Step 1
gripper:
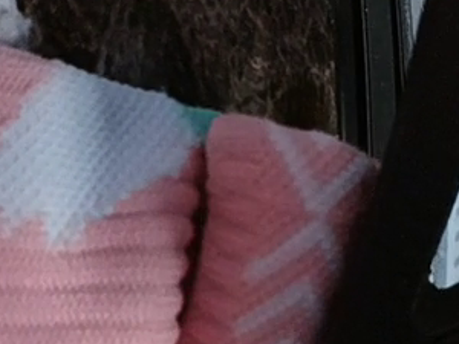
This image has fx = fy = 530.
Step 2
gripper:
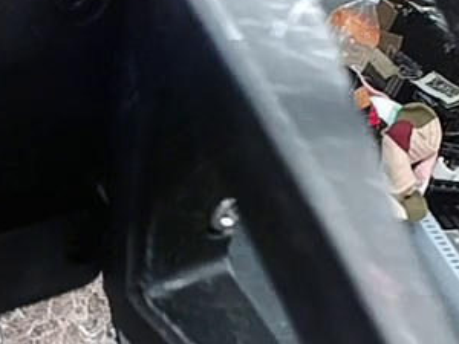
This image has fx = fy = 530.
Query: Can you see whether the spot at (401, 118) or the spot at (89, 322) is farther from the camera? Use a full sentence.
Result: For the spot at (401, 118) versus the spot at (89, 322), the deeper object is the spot at (401, 118).
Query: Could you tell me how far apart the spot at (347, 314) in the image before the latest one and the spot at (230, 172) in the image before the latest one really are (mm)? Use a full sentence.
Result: distance from the spot at (347, 314) in the image before the latest one to the spot at (230, 172) in the image before the latest one is roughly 25 mm
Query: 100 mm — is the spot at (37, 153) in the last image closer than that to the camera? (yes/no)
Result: yes
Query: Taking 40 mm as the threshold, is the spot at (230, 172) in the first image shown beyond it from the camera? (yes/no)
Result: yes
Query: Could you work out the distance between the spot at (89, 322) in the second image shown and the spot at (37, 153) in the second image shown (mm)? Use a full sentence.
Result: As the crow flies, the spot at (89, 322) in the second image shown to the spot at (37, 153) in the second image shown is 363 mm.
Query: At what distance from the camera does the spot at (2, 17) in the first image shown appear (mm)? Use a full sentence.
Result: Relative to the camera, the spot at (2, 17) in the first image shown sits at a depth of 66 mm.
